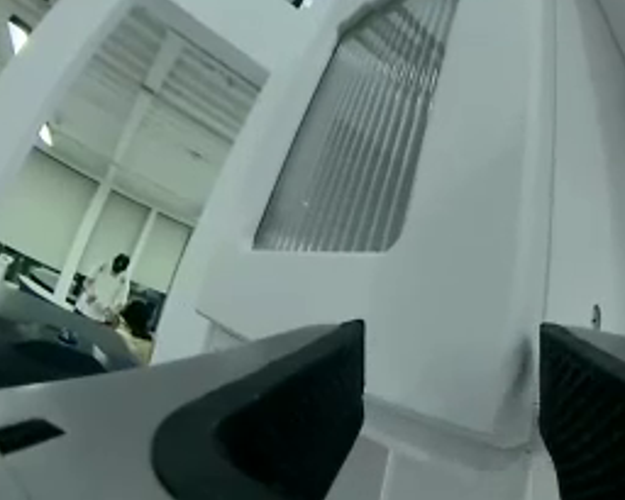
- distance camera to the surface at <123, 150>: 4.16m
- distance camera to the surface at <196, 340>: 1.11m
- distance camera to the surface at <262, 147>: 0.36m
- distance camera to the surface at <623, 128>: 0.20m
